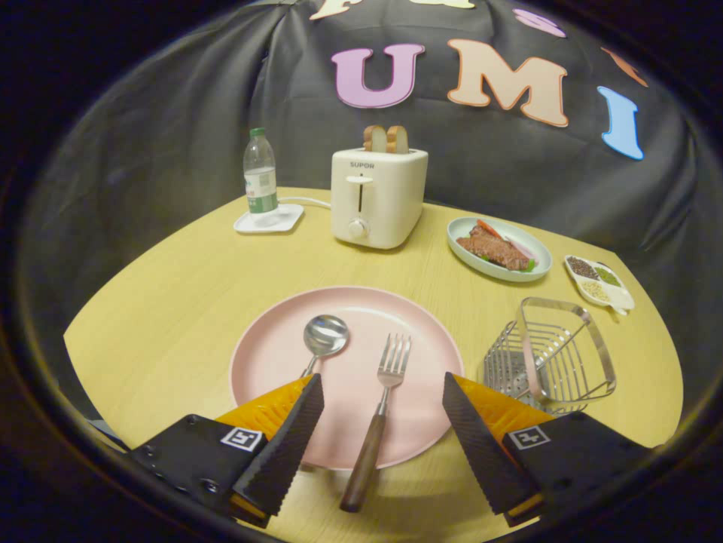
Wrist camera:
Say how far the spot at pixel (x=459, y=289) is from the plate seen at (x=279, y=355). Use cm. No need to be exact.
25
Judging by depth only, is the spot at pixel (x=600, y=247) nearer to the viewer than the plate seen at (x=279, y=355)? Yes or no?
no
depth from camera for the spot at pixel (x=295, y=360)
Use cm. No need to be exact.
22
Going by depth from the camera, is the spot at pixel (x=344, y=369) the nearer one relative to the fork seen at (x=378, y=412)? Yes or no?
no
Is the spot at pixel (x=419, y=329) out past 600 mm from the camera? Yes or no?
no
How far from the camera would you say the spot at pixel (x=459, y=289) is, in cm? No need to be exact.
32
